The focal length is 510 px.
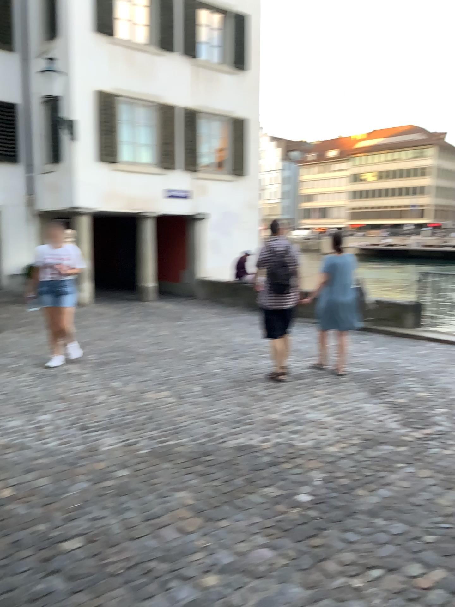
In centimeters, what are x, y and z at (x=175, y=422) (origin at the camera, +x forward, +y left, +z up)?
(404, 41, -100)

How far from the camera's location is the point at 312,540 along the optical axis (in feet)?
8.04

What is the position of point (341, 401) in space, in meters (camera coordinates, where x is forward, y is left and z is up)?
(4.71, -1.07, -0.97)

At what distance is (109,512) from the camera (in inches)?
105

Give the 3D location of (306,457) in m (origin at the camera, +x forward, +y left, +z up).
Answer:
(3.41, -0.53, -1.08)

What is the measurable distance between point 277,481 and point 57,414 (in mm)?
1998

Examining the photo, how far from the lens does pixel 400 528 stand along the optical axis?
2.58 meters

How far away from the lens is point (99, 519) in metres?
2.61

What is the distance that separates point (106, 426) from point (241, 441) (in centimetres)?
106

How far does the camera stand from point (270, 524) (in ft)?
8.48

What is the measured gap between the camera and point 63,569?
7.25 feet

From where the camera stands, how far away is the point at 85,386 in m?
4.90

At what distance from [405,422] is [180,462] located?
1975 mm

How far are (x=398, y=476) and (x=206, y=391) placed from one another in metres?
2.18

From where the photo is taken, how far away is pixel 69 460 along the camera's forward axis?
10.8ft

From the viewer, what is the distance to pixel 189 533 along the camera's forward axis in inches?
98.0
